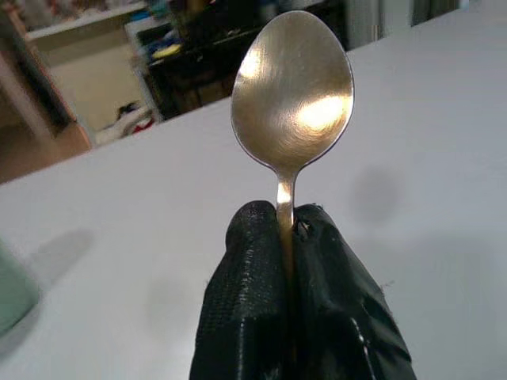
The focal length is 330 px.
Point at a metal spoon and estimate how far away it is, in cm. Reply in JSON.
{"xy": [292, 88], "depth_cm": 11.4}
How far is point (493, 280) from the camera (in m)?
0.21
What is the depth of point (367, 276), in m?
0.07
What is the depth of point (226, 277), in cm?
6.8
